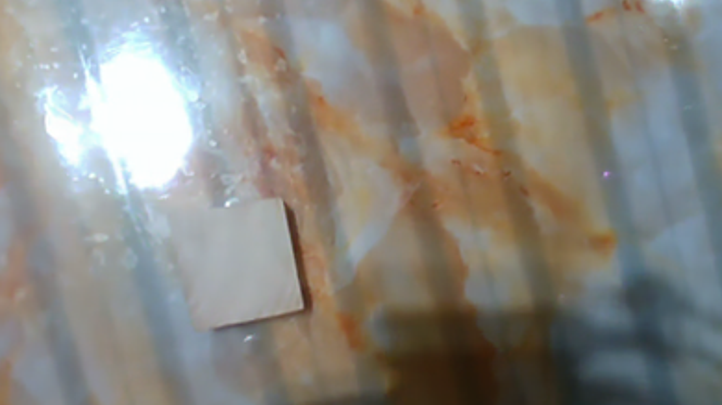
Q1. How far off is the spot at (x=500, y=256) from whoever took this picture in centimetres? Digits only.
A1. 40.9

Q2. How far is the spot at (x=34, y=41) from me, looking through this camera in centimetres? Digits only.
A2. 37.9

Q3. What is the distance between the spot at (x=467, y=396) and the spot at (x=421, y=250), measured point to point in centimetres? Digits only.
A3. 7.4

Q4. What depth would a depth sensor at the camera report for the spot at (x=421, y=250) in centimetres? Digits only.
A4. 40.4

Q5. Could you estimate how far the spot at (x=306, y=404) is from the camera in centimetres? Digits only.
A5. 39.6

